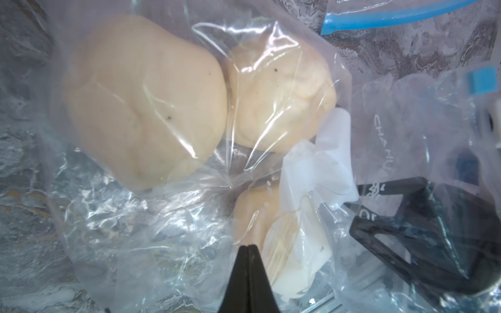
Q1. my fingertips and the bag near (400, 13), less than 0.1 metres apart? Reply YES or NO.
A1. NO

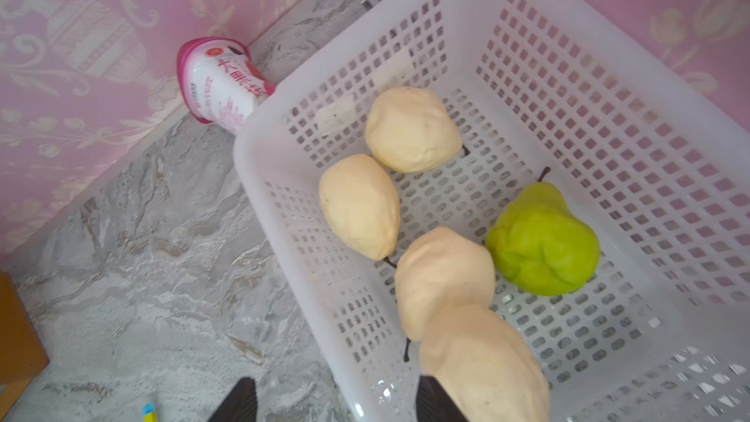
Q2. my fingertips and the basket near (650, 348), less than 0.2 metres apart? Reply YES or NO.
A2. NO

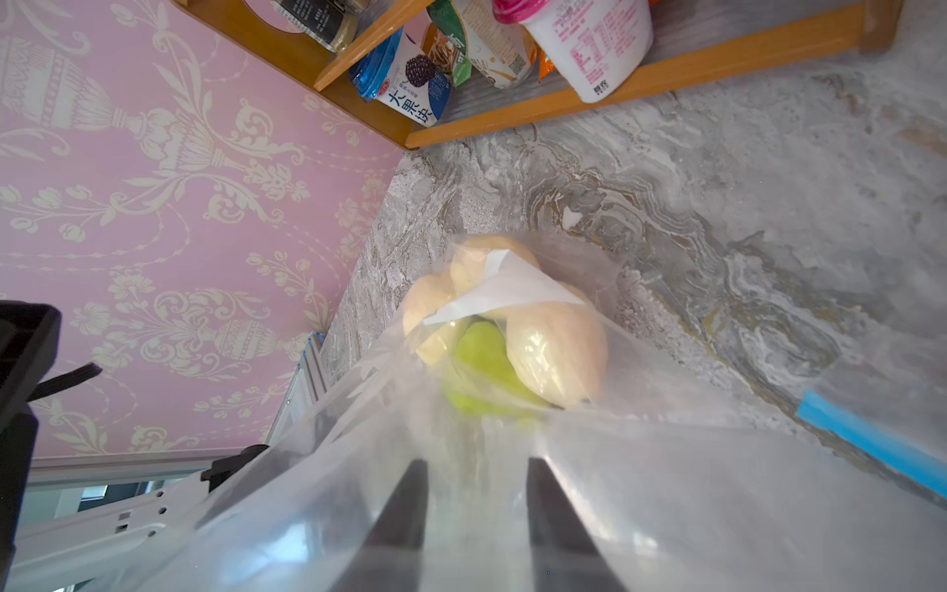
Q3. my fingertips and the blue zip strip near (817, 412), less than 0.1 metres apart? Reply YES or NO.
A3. NO

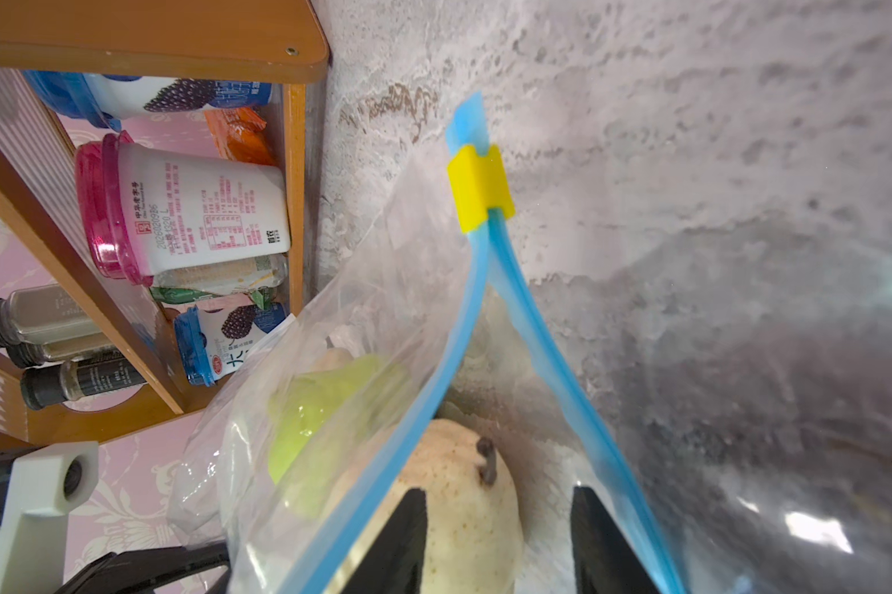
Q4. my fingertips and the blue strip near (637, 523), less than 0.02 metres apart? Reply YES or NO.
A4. NO

